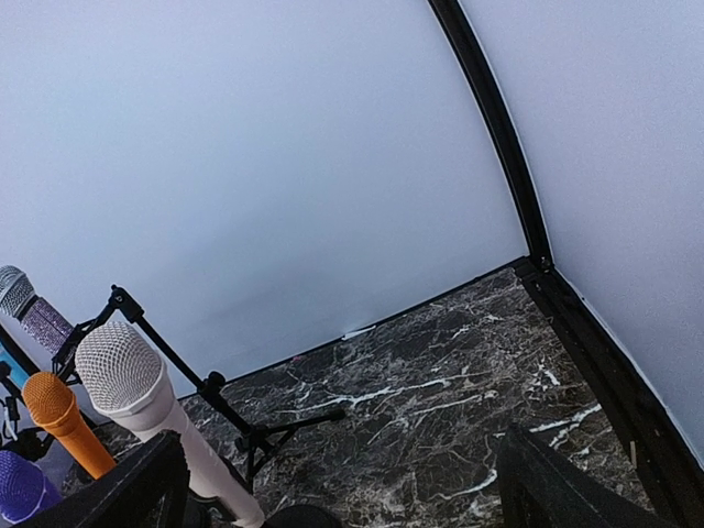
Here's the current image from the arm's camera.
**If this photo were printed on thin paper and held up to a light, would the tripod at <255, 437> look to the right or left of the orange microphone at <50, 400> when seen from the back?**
Left.

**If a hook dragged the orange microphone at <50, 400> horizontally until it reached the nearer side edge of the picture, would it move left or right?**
Left.

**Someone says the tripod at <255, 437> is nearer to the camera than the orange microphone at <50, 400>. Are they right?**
No.

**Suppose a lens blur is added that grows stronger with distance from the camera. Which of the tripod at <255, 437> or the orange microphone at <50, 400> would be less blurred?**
The orange microphone.

